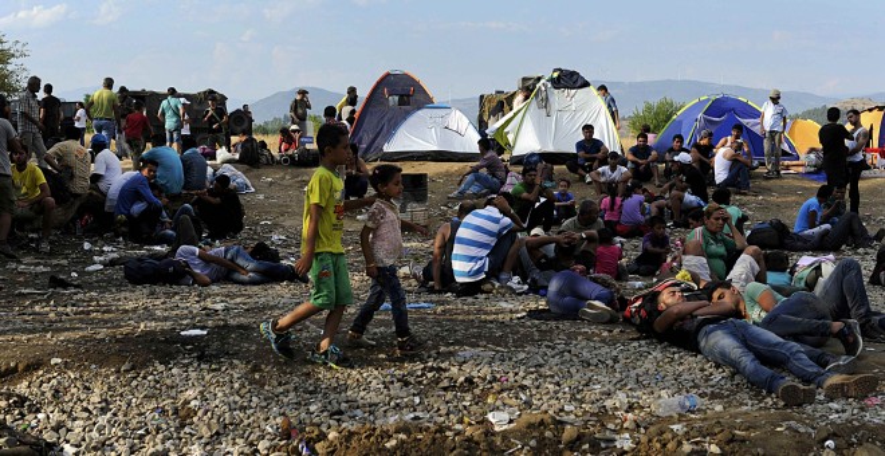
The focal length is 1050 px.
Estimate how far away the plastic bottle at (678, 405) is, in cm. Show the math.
Endpoints: (652, 410), (699, 400)
True size ≈ 28.1 cm
Apparent size = √((699 − 652)² + (410 − 400)²) = 48 px
Distance from the camera = focal length × true size ÷ apparent size = 1050 × 28.1 ÷ 48 = 614.7 cm
